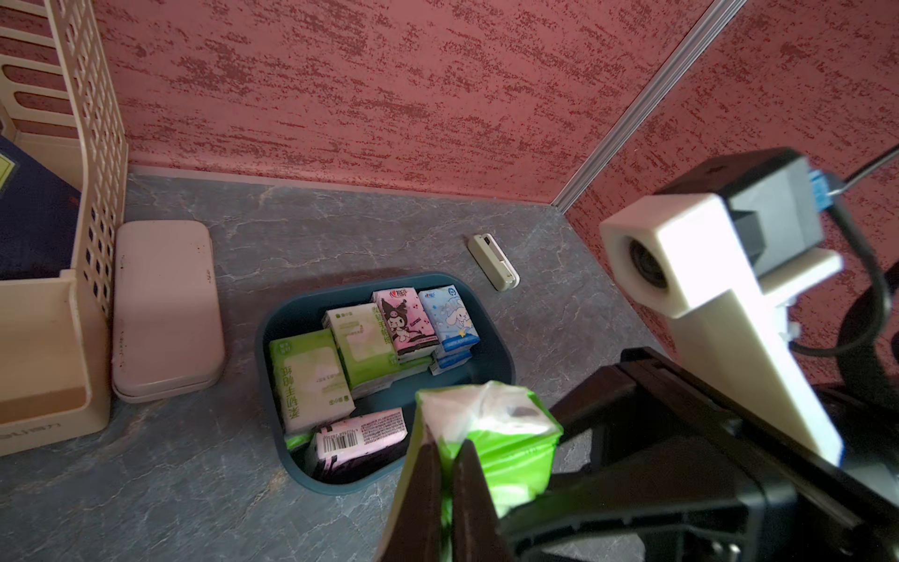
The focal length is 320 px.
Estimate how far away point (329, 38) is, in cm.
37.8
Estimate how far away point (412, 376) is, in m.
0.365
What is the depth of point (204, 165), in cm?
42.6
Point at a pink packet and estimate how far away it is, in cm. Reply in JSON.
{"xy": [413, 334], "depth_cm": 33.3}
